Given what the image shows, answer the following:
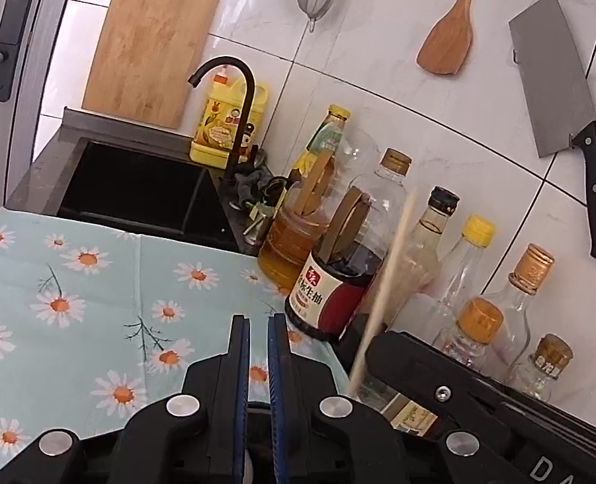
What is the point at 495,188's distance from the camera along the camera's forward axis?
0.423 meters

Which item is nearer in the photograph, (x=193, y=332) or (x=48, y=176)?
(x=193, y=332)

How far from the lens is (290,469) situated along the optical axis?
0.069 m

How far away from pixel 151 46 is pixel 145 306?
2.265ft

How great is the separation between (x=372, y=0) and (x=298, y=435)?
0.826m

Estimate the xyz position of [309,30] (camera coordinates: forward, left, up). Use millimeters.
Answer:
(948, -39, 538)

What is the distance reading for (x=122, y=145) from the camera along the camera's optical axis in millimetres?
896

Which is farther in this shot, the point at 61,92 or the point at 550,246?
the point at 61,92

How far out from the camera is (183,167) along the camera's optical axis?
0.970 metres

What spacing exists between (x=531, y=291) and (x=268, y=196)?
0.570m

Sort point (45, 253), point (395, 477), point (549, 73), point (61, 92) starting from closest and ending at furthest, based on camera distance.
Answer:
point (395, 477) → point (549, 73) → point (45, 253) → point (61, 92)

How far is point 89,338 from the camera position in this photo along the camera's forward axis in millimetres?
373

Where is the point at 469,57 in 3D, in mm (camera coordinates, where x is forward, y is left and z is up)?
(471, -234, 241)

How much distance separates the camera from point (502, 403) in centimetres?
9.3

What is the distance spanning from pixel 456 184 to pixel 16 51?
3.289 ft

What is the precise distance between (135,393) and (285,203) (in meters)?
0.361

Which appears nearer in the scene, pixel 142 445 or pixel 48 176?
pixel 142 445

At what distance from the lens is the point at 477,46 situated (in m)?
0.461

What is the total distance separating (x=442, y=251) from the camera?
1.550 ft

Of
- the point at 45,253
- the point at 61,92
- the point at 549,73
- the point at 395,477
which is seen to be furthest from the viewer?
the point at 61,92

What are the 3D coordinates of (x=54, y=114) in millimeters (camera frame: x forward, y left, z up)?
(870, 614, 324)

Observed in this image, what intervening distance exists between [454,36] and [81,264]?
587 millimetres

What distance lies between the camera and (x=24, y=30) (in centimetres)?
73.4
